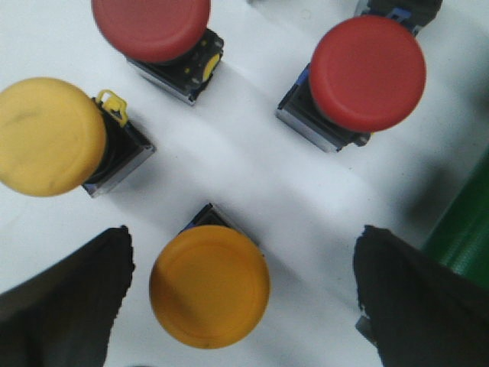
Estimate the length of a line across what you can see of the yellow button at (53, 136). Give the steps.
Real size ~ 3.7 cm
Edges: (53, 79), (53, 195)
Apparent size = 195 - 79 = 116 px
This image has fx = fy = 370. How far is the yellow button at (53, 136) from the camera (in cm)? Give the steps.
Depth = focal length * real size / apparent size = 370 * 3.7 / 116 = 11.8 cm
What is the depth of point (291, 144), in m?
0.20
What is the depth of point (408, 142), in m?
0.20
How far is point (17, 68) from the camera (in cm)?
19.2
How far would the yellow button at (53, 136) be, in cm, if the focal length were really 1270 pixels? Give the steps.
Depth = focal length * real size / apparent size = 1270 * 3.7 / 116 = 40.5 cm
